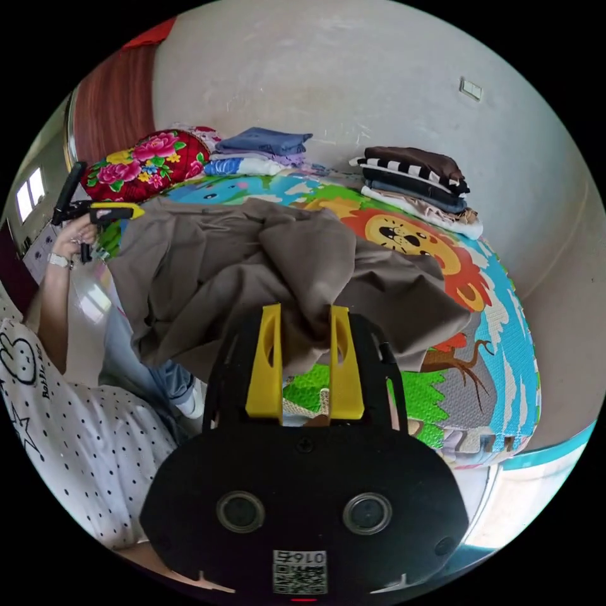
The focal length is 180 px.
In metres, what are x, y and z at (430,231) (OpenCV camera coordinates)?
(0.352, -0.215, 0.403)

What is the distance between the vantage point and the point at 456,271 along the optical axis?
0.294 meters

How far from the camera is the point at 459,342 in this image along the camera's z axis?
194 millimetres

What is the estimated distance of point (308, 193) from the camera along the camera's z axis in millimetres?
479

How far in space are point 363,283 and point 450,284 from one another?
208mm

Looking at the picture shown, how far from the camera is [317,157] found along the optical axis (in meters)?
0.700

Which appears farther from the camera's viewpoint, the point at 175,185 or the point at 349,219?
the point at 175,185

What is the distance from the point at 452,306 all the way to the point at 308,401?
0.172m

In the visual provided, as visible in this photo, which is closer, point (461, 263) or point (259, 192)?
point (461, 263)

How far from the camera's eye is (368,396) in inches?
2.49

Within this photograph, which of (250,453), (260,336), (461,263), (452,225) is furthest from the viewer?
(452,225)

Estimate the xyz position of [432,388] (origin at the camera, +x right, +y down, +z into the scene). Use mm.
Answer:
(144, 92, 160)

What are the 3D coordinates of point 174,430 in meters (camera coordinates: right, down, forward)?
(-0.281, 0.262, 0.264)

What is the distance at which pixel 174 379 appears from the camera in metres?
0.496

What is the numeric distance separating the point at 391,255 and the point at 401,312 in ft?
0.313

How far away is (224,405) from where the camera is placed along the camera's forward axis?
0.059 m

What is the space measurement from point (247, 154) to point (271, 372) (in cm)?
82.1

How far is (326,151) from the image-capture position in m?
0.663

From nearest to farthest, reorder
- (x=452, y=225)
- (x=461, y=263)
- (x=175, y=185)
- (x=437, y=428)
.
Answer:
(x=437, y=428) → (x=461, y=263) → (x=452, y=225) → (x=175, y=185)

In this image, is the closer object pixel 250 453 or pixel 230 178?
pixel 250 453

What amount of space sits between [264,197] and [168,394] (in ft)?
2.322

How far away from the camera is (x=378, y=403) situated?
0.198 ft

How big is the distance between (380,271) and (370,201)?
16.48 inches
